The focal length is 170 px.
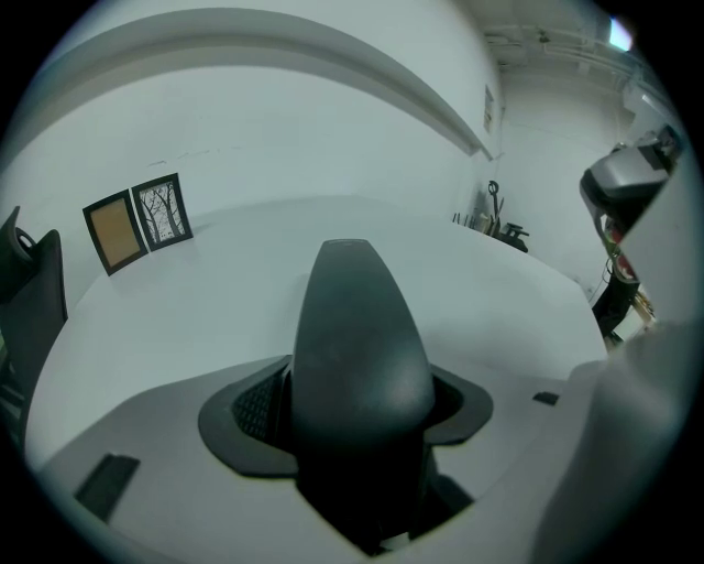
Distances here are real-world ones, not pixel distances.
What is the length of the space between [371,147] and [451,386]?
1.013 meters

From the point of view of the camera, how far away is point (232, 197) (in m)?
0.516

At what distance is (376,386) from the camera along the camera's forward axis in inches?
2.68

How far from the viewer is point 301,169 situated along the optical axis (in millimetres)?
621

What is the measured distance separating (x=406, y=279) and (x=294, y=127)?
733 mm

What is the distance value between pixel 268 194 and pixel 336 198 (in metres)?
0.283

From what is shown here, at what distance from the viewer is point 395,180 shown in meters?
0.960

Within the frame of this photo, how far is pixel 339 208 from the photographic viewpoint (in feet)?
1.756

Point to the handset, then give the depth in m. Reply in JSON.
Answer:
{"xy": [358, 343], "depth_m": 0.083}

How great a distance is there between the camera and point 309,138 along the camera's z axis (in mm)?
566

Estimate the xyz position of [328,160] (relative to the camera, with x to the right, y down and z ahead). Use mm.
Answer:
(-110, -540, 666)

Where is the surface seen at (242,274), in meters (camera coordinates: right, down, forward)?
(-0.150, -0.004, 0.203)

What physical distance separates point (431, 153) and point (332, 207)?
1.103m

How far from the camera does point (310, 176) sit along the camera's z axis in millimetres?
662

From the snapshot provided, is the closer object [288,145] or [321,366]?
[321,366]

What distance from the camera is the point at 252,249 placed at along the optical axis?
0.265 meters

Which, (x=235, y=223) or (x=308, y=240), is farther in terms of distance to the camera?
(x=235, y=223)

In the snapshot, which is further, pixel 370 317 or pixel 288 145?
pixel 288 145
